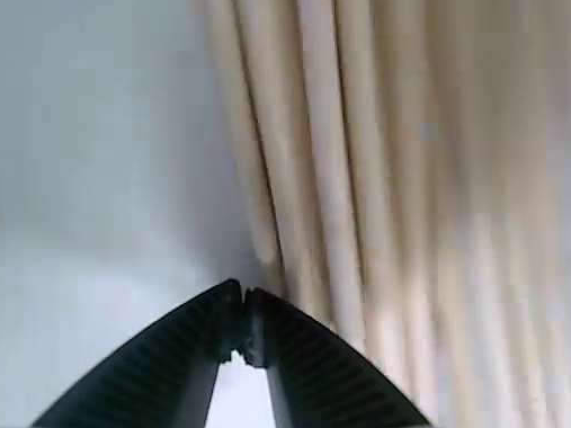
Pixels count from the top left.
> Do you think the chopsticks at (x=366, y=145) or pixel (x=8, y=341) is closer to the camera?
the chopsticks at (x=366, y=145)
> How far is pixel (x=121, y=123) from me, looking through this camera?
11.2 centimeters
> What depth would a depth sensor at the camera report for pixel (x=17, y=139)?
11.3 centimeters
> Is it pixel (x=99, y=2) or pixel (x=457, y=283) that's farther from the camera?
pixel (x=457, y=283)
> Compute the norm of the vector from the chopsticks at (x=366, y=145) to pixel (x=99, y=2).
6.2 centimeters
> distance from camera to pixel (x=337, y=3)?
10.1 centimeters
> Find the distance between pixel (x=177, y=15) and the camera.
10.3 centimeters
